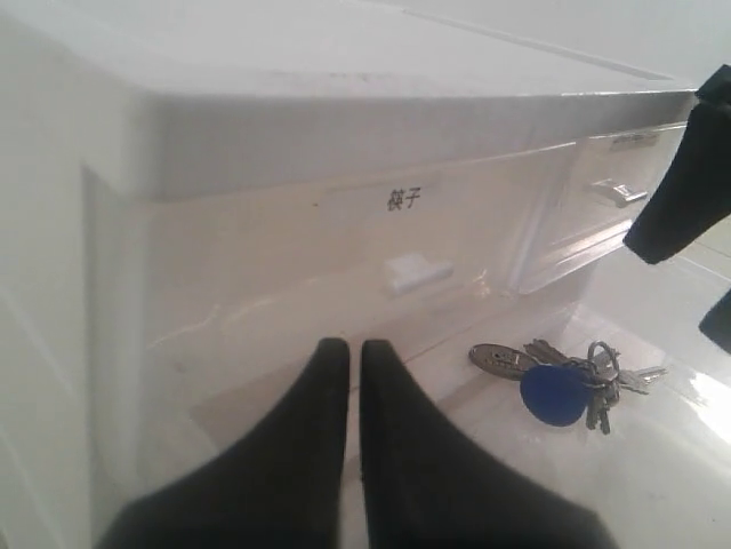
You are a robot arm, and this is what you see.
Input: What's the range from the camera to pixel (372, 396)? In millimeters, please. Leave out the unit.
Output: 90
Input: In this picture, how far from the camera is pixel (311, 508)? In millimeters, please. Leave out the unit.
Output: 55
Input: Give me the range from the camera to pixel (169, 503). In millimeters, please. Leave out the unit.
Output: 60
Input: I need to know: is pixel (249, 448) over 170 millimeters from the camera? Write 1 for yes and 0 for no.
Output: 0
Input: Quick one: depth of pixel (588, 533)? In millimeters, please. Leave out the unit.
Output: 50
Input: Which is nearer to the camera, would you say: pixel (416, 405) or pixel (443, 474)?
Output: pixel (443, 474)
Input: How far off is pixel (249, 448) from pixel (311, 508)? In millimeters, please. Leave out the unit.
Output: 22
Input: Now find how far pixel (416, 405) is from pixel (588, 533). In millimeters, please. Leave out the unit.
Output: 38
